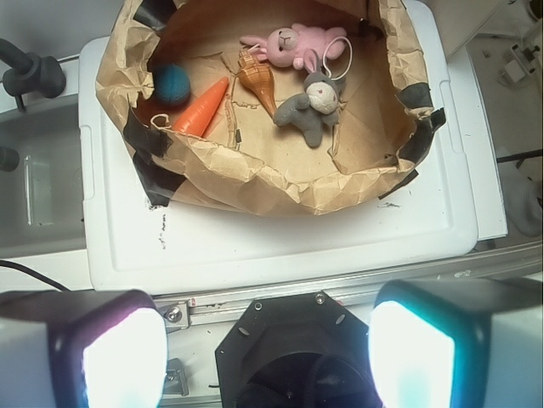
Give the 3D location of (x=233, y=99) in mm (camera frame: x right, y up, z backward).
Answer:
(-26, 114, -292)

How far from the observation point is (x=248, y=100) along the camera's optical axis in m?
0.293

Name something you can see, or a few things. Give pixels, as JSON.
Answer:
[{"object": "bunny", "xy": [312, 104]}, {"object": "black base plate", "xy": [285, 341]}, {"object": "paper bag", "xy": [255, 183]}]

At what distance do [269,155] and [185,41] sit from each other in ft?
0.496

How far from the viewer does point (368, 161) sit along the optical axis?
0.285 metres

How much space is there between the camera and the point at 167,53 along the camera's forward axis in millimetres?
287

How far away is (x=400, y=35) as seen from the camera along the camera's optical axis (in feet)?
0.637

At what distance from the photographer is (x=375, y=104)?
28.6 cm

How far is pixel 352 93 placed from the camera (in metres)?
0.291

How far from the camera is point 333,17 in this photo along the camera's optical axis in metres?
0.280

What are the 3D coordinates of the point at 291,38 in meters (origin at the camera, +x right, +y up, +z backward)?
(0.033, 0.169, -0.273)

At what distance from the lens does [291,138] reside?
11.47 inches
